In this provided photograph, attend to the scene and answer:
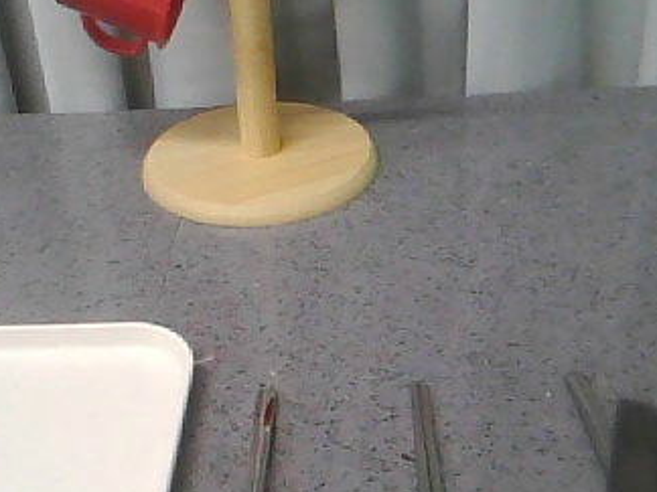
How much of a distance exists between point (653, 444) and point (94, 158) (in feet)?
1.919

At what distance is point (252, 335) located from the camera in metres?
0.488

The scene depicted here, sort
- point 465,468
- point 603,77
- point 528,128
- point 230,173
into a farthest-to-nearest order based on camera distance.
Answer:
point 603,77, point 528,128, point 230,173, point 465,468

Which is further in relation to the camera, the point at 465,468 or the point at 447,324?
the point at 447,324

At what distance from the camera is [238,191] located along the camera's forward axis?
1.928ft

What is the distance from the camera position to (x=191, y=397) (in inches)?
17.76

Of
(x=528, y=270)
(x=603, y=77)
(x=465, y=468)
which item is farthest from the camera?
(x=603, y=77)

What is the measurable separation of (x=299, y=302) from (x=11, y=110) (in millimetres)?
340

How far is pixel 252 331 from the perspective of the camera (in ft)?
1.612

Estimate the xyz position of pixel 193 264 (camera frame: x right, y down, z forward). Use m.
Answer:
(-0.074, 0.010, 0.544)

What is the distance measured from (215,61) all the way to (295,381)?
1.076 feet

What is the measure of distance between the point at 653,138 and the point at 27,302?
39.8cm

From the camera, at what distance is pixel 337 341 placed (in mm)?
483

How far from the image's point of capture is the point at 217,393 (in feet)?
1.486

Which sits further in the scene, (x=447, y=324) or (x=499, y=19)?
(x=499, y=19)

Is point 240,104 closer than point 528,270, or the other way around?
point 528,270

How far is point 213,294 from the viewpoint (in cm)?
51.9

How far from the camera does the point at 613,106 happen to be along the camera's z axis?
2.258 ft

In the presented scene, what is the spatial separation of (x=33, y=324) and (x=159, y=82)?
0.278 meters

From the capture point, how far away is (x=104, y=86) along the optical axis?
728 mm

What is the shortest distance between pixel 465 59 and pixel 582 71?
0.084 meters

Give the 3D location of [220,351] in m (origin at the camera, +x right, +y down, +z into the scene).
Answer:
(-0.052, 0.051, 0.478)

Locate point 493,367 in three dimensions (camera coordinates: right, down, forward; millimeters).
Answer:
(75, 56, 463)
